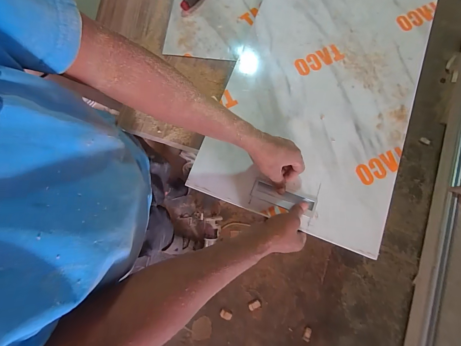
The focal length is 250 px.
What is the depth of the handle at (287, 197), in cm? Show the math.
Edges: (252, 188), (314, 209)
Physical size: about 13.1 cm
Size in the image = sqrt((314 - 252)^2 + (209 - 188)^2) = 65 px
Distance from the camera = focal length * physical size / size in the image = 250 * 13.1 / 65 = 50.4 cm
